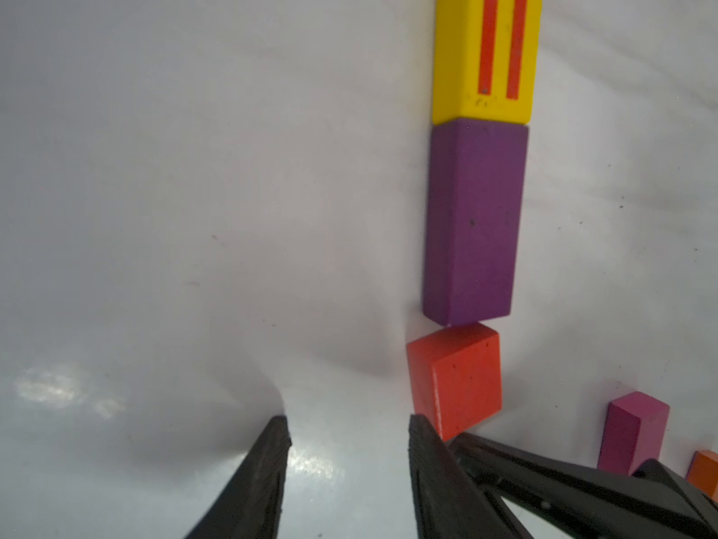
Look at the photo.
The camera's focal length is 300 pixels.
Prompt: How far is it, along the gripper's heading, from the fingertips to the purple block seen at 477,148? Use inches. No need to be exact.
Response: 1 inch.

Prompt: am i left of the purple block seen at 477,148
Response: Yes.

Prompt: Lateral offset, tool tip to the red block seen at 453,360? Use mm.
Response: 34 millimetres right.

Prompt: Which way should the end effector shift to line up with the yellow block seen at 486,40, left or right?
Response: Right.

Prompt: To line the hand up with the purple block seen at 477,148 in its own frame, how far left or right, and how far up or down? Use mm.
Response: Move the gripper 37 millimetres right and 76 millimetres up.

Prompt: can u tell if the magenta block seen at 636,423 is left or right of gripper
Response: Right.

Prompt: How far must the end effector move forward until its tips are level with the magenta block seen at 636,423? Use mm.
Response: 42 millimetres.

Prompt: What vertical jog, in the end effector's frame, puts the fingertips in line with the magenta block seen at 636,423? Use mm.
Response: Go 53 millimetres down.

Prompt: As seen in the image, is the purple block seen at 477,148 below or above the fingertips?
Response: In the image, the purple block seen at 477,148 is above the fingertips.

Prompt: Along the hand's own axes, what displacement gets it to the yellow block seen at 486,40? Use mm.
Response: The TCP reaches the yellow block seen at 486,40 after a tool-frame translation of 37 millimetres right, 102 millimetres up and 37 millimetres forward.

